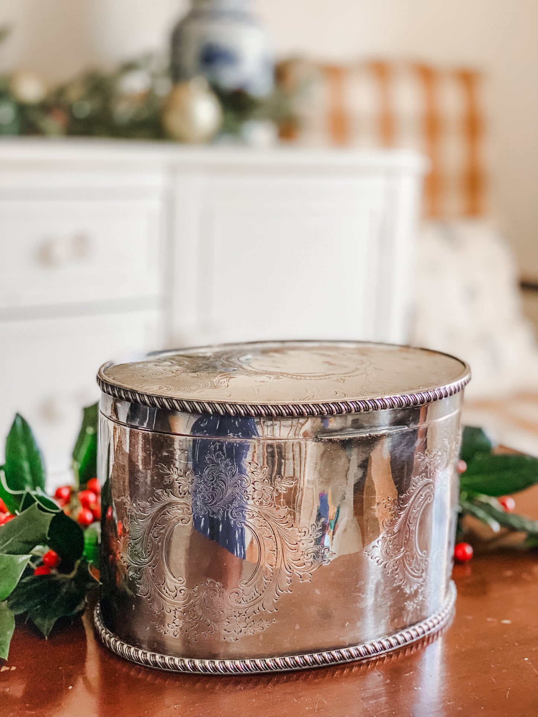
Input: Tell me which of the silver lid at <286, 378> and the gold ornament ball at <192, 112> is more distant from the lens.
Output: The gold ornament ball.
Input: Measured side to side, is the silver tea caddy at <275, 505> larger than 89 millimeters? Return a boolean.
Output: True
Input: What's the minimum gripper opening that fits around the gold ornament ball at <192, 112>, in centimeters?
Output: 7.6 centimeters.
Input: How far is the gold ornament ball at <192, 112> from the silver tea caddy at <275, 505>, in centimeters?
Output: 96.6 centimeters.
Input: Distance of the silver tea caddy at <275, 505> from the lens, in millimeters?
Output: 519 millimeters.
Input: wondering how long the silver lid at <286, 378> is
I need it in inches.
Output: 6.7 inches.
